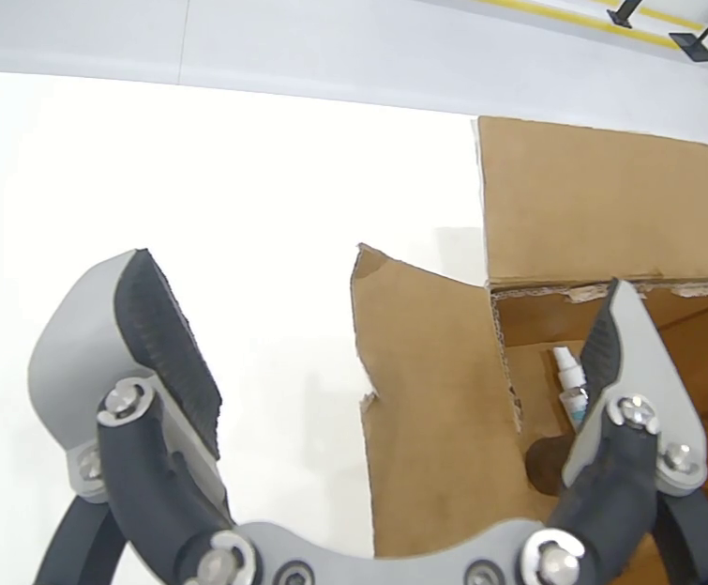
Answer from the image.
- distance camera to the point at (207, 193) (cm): 46
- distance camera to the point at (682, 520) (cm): 8
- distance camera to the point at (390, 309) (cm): 23
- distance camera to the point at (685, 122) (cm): 215
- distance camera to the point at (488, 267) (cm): 30
